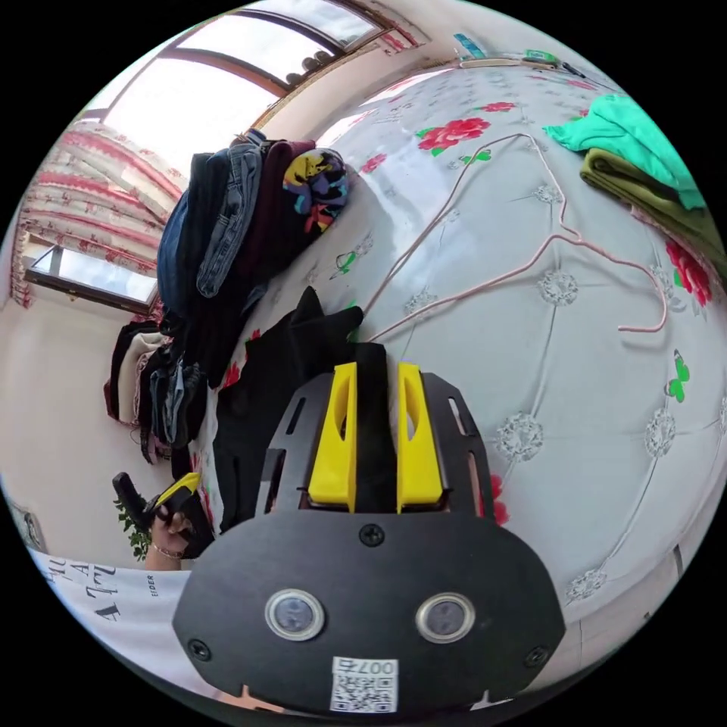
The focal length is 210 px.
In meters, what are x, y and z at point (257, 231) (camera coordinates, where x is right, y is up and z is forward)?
(-0.207, 0.270, 0.331)

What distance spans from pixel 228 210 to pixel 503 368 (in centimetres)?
48.6

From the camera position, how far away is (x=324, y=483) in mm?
63

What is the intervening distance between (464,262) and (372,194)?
0.812ft

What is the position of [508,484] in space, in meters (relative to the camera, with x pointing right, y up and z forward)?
(0.102, -0.080, 0.116)

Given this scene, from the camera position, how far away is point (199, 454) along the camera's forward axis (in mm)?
696

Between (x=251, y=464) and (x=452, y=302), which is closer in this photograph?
(x=452, y=302)

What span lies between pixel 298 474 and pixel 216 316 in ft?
1.805

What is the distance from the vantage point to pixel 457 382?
0.519ft

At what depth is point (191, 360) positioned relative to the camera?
510 mm

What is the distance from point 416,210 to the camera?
8.78 inches

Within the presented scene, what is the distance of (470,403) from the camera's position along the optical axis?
0.149 metres

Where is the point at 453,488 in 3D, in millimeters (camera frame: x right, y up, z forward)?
(29, -38, 59)

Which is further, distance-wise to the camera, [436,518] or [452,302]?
[452,302]

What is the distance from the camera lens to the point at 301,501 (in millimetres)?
58

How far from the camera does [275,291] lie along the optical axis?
0.440 m

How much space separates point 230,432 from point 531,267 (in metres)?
0.611

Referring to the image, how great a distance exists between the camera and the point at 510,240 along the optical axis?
5.71 inches

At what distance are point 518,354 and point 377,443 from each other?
0.457 feet

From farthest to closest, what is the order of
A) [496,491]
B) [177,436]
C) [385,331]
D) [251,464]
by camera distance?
[177,436], [251,464], [385,331], [496,491]

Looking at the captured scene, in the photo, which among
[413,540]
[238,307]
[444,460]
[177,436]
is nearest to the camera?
[413,540]

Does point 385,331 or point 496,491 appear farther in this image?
point 385,331

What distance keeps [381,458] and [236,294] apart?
487mm
